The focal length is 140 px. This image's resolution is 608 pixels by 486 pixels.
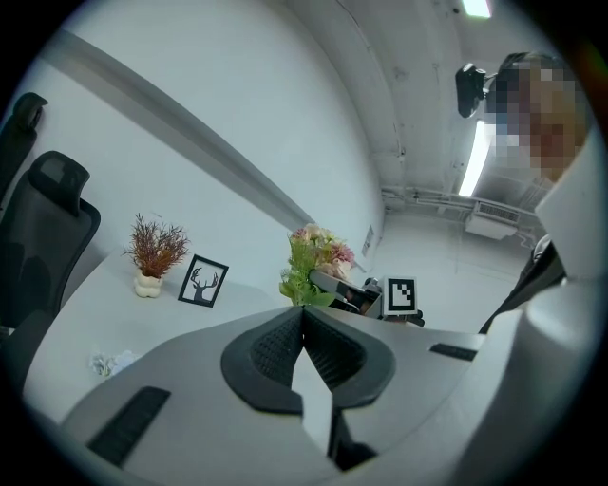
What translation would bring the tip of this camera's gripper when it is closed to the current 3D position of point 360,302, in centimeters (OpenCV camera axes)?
(9.2, 5.2, 11.0)

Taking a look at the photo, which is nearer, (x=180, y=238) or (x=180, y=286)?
(x=180, y=238)

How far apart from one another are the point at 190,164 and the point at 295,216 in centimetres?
88.2

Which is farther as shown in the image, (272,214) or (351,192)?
(351,192)

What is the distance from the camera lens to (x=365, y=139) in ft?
5.441

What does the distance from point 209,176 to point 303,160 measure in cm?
65.2

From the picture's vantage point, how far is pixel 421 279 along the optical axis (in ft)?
7.200

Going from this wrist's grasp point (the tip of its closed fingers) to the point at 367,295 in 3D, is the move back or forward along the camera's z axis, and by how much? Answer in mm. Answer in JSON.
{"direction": "forward", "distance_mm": 106}

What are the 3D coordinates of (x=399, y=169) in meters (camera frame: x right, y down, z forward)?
(1.554, -1.123, 1.873)

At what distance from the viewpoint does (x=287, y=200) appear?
103.3cm

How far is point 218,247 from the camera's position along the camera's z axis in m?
0.829

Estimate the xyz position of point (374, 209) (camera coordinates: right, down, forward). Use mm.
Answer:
(1315, -552, 2374)

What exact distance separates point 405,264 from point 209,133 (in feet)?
10.962

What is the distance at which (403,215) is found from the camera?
2812mm

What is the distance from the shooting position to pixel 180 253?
0.436m

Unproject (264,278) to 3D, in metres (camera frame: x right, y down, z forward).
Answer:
(-0.309, 0.324, 1.152)

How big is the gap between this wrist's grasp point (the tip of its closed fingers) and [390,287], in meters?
0.161

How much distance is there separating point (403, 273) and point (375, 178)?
1878 mm

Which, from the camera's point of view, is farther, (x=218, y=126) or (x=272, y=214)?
(x=272, y=214)

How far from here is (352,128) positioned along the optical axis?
4.554ft

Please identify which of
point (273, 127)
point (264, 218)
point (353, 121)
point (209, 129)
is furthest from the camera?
point (353, 121)

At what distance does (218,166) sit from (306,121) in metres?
0.730

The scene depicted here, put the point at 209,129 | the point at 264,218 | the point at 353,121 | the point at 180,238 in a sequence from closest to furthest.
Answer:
1. the point at 180,238
2. the point at 209,129
3. the point at 264,218
4. the point at 353,121

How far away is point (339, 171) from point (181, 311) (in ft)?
5.178

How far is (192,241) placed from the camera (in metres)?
0.702

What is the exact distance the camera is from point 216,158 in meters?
0.694

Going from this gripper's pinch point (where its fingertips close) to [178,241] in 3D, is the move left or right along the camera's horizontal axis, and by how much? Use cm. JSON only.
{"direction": "left", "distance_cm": 46.5}
